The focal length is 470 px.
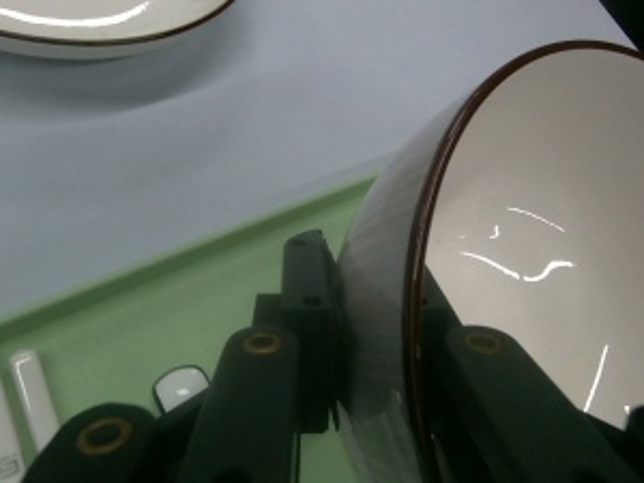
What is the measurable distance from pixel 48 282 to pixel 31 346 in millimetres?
24

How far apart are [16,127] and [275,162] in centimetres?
10.3

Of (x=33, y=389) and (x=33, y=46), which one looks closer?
(x=33, y=389)

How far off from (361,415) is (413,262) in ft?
0.089

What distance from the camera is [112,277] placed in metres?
0.148

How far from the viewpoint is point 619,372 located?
15.1cm

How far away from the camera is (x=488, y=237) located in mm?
142

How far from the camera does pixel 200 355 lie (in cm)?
15.9

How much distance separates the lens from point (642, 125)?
0.125 metres

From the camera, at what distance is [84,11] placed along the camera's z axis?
0.194 metres

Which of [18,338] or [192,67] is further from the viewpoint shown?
[192,67]

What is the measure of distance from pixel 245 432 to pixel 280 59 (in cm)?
21.9

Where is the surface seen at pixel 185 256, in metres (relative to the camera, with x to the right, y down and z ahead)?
(-0.049, 0.005, 0.164)

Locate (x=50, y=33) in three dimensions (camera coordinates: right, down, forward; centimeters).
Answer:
(-11.0, -8.5, 18.3)

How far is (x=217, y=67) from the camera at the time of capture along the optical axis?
218mm

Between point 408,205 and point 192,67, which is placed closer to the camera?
point 408,205

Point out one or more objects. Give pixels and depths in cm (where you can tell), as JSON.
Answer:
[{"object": "bowl", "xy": [599, 250], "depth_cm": 14.9}, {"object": "spoon", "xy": [181, 389]}]

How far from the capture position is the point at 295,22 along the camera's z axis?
25.4 centimetres
